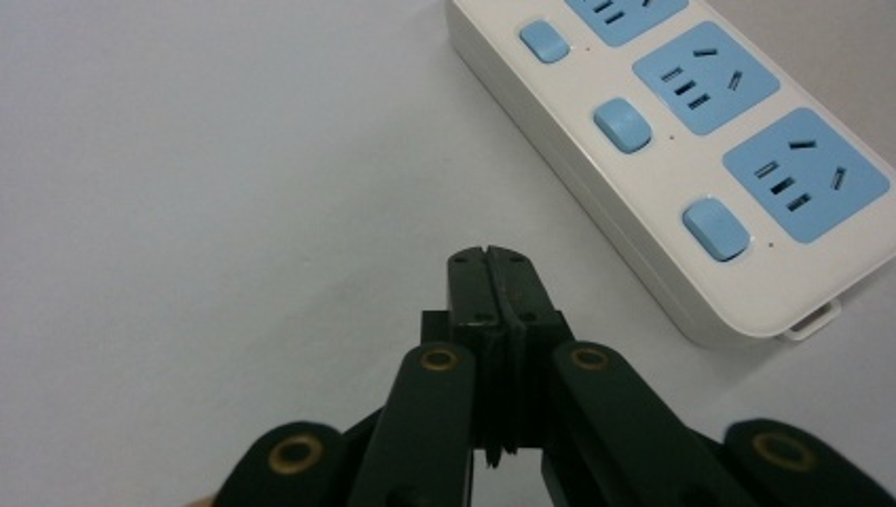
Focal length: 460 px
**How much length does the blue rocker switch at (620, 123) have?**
0.7 inches

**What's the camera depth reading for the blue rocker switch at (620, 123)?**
5.6 inches

